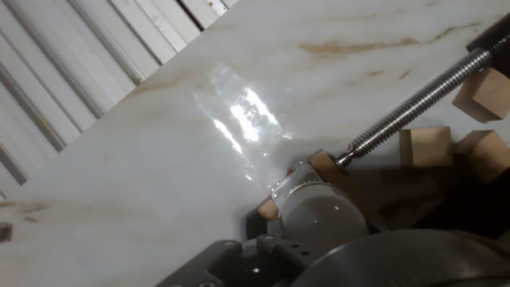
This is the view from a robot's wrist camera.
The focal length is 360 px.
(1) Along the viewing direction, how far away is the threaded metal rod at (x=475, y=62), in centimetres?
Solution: 28.2 centimetres, roughly.
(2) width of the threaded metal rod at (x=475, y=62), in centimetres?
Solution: That'd be about 1.6 centimetres.
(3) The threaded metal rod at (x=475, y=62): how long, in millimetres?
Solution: close to 144 millimetres
